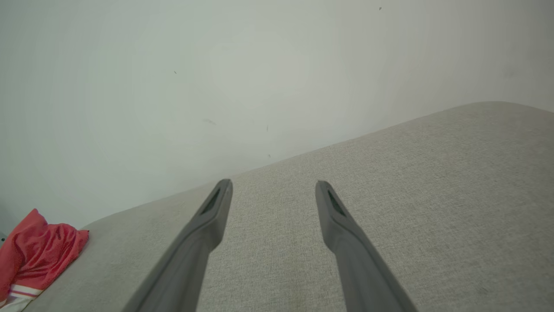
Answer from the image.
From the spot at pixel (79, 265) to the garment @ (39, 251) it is 7.3 cm.
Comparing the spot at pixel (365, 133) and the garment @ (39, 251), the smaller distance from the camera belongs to the garment @ (39, 251).
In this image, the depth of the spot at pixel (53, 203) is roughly 83.8 cm.
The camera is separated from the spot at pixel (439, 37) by 52.9 cm.
